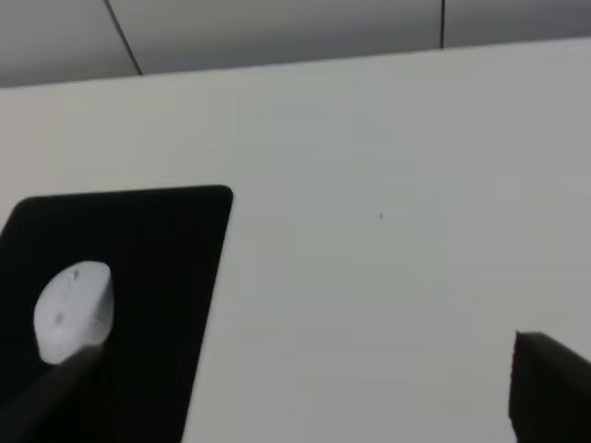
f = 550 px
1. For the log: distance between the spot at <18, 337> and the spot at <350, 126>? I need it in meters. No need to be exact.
0.37
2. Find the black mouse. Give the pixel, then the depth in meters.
not visible
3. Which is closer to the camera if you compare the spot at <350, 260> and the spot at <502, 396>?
spot at <502, 396>
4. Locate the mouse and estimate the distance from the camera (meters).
<75, 309>, 0.45 m
